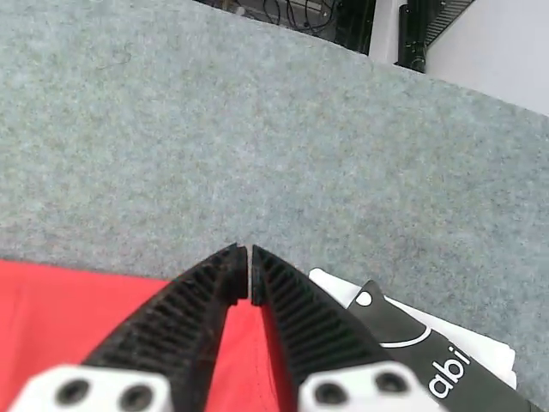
What's the depth to the point at [155, 251]? Report lengths in centimeters. 28.3cm
Depth of the point at [165, 70] from the viewer? Report lengths in centimeters. 32.0cm
What's the distance to the point at [292, 148] from the camera position? Report lengths in centimeters. 32.3cm
Which has the lower depth value, the point at [399, 77] or the point at [138, 123]? The point at [138, 123]
quick q: the point at [360, 309] farther from cam than the point at [147, 45]? Yes or no? No
